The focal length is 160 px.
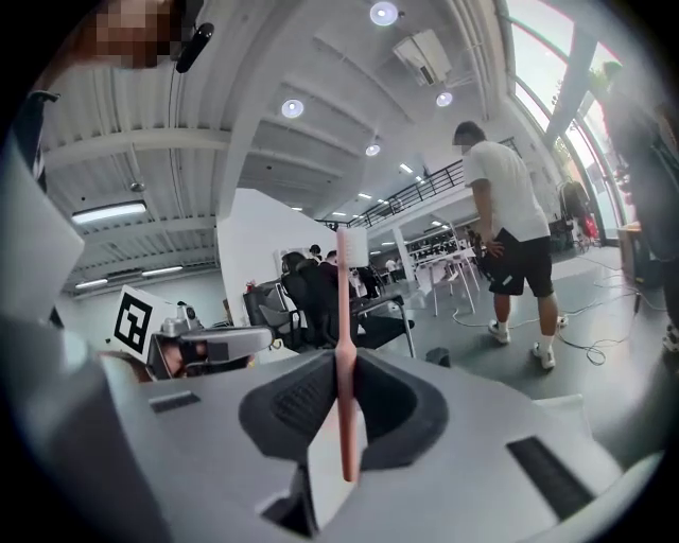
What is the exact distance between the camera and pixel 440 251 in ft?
17.204

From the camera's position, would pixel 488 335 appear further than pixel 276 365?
Yes

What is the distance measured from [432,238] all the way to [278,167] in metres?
6.515

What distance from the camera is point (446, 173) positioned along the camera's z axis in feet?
14.874

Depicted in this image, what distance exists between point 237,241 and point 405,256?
542.3cm

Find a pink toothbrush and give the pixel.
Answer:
(345,319)

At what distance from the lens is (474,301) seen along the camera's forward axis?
6.351 feet

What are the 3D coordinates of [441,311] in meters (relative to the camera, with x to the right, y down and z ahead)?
(1.377, 0.601, 2.084)

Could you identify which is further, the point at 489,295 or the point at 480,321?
the point at 489,295

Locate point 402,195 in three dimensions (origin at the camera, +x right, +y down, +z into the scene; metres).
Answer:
(2.234, -2.975, 5.884)

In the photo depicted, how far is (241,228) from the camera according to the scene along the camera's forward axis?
291.5cm

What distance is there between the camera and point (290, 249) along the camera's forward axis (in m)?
3.707

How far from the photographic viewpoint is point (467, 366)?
86.4 cm

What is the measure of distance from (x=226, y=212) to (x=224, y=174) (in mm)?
920

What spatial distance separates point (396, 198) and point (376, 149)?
2.130m

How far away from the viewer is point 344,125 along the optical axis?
450.8 centimetres

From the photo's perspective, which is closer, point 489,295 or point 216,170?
point 216,170

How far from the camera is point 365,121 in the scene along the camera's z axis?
4.596 m
